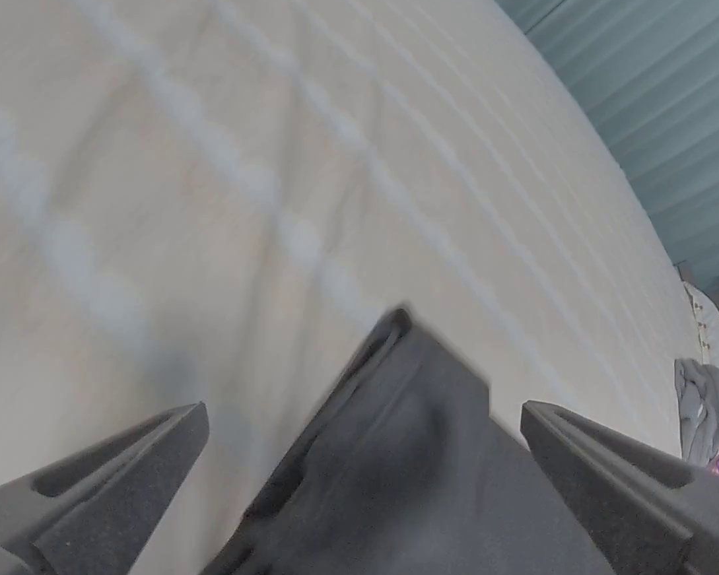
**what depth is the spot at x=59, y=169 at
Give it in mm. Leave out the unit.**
96

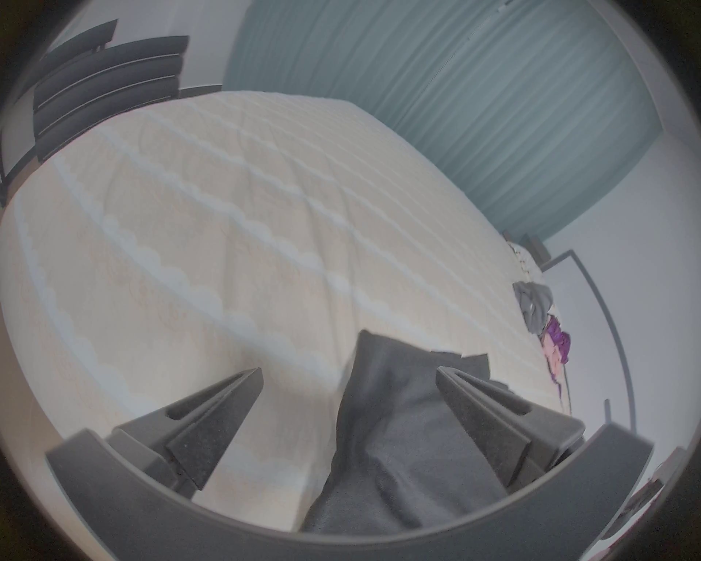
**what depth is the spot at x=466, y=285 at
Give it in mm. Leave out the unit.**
334

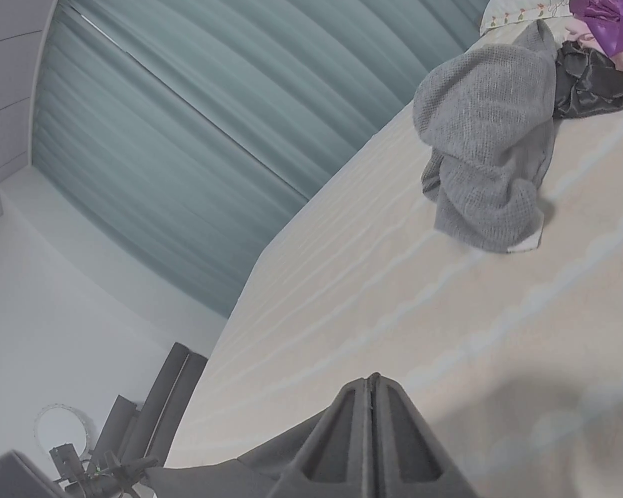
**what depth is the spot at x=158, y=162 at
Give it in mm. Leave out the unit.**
1649

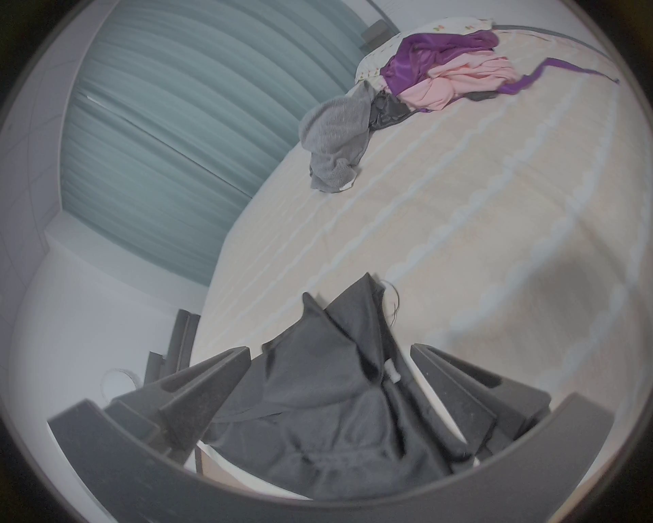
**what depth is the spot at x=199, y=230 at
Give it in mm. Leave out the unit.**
1637

